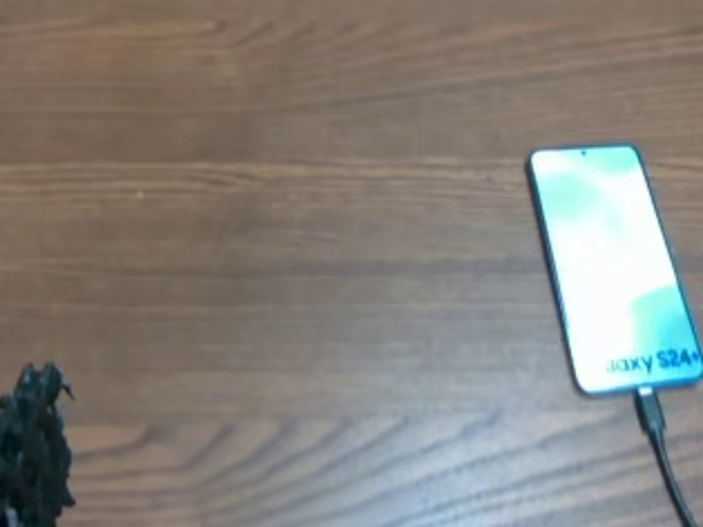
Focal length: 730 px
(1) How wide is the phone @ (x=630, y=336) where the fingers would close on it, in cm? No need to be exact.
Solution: About 8 cm across.
